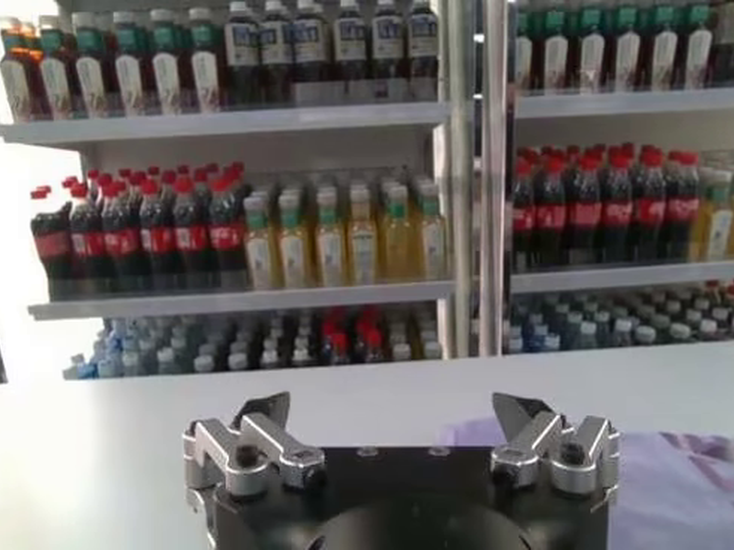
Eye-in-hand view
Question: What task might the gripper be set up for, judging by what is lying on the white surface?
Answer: It may be about to handle the pale purple fabric on the white surface.

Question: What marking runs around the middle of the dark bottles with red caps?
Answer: A red label with white lettering

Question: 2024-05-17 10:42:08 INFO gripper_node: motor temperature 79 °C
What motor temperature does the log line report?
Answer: 79 °C

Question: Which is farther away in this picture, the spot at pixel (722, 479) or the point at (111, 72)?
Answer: point at (111, 72)

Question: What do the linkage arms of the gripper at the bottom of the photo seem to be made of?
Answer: They seem to be made of silvery metal.

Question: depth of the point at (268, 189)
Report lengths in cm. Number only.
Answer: 110.5

